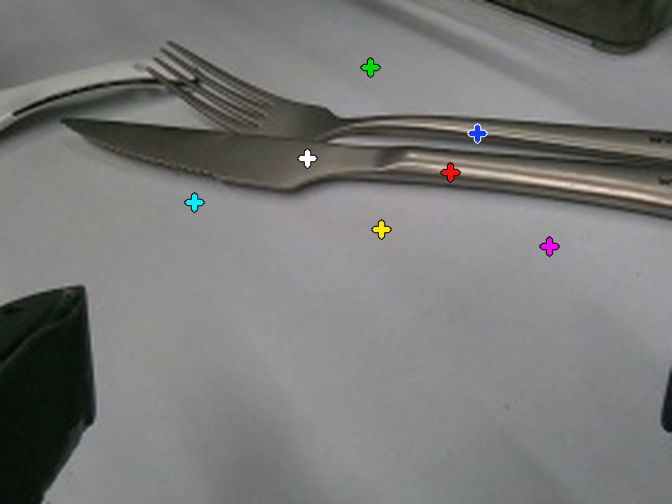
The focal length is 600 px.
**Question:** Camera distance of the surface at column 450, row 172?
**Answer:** 17.1 cm

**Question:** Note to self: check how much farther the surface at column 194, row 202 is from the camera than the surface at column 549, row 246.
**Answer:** 3.1 cm

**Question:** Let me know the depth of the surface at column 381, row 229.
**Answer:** 16.7 cm

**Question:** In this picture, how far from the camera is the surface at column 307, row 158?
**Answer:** 18.4 cm

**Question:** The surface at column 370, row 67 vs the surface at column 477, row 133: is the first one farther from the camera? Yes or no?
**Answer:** yes

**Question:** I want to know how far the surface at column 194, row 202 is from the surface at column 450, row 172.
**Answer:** 7.8 cm

